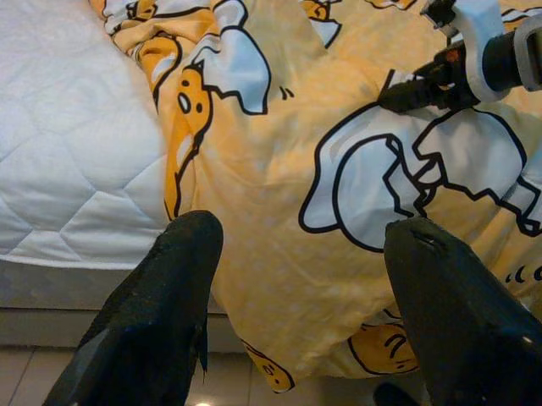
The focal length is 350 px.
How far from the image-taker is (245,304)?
1.288 feet

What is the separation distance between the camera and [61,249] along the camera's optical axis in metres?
0.44

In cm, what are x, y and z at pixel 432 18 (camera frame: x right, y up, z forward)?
(13.6, 16.1, 29.7)

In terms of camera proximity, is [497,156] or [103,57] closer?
[497,156]

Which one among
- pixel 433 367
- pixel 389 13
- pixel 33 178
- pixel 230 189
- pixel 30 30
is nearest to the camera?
pixel 433 367

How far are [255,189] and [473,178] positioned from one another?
0.22 m

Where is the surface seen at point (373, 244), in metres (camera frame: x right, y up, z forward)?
(0.102, -0.040, 0.360)

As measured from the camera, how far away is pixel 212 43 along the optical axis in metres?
0.38

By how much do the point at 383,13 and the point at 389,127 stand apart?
25.7 cm

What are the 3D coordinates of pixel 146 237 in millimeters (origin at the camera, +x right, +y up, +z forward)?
(-157, -40, 427)

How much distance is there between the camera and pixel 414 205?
34.9 centimetres

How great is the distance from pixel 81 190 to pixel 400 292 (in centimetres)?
41.9

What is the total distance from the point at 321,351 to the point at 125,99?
41.0cm

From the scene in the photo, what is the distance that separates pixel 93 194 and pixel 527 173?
1.559 feet

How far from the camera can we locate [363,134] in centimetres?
36.3

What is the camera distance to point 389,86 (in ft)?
1.33

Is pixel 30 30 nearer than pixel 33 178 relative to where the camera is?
No

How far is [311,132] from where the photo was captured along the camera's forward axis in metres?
0.37

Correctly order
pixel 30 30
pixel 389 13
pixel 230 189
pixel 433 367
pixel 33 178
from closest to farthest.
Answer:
pixel 433 367
pixel 230 189
pixel 33 178
pixel 389 13
pixel 30 30

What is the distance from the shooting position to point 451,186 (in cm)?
34.7

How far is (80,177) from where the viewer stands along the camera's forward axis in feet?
1.36

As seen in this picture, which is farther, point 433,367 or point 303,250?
point 303,250

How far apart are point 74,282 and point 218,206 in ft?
0.97
